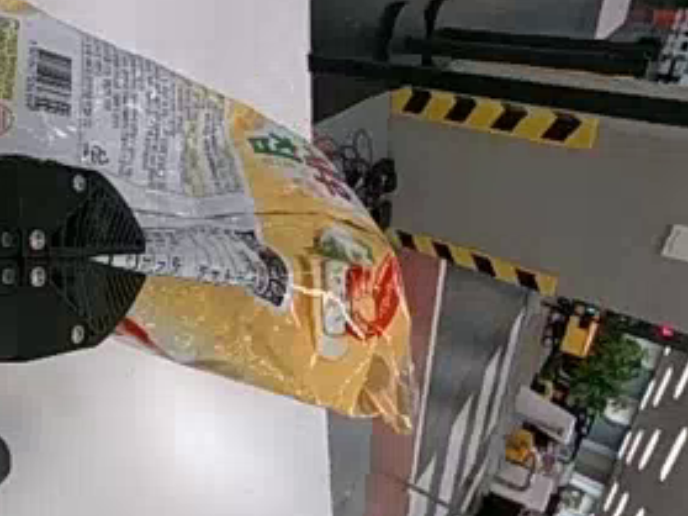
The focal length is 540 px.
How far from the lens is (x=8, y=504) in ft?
1.30

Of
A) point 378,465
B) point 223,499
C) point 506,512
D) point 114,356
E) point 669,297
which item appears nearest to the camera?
point 114,356

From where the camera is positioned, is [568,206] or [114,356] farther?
[568,206]

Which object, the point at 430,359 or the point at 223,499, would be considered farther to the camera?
the point at 430,359

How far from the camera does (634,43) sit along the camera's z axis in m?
2.12

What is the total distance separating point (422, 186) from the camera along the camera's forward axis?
92.22 inches

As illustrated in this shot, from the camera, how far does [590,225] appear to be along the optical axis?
2.04m

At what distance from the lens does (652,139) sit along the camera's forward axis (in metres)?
1.85

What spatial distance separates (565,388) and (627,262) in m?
8.47

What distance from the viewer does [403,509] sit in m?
4.90

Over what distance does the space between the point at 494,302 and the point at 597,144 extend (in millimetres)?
3661

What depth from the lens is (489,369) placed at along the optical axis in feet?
21.00

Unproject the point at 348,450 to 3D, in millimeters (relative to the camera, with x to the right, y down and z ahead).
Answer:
(22, 1106, 3088)

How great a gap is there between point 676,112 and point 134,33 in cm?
110.0

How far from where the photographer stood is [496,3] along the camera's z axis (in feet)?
9.81

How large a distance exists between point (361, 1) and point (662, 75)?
13230 mm

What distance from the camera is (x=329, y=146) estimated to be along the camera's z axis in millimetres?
1949

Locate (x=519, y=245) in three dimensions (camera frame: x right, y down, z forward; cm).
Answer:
(70.4, -5.0, 221.7)

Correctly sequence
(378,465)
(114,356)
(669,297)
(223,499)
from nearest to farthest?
1. (114,356)
2. (223,499)
3. (669,297)
4. (378,465)

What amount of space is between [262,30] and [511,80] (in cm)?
93.8

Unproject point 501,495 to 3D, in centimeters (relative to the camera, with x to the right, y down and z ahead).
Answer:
(279.2, 422.6, 971.9)

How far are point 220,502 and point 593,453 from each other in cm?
1233.5

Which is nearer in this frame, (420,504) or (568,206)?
(568,206)
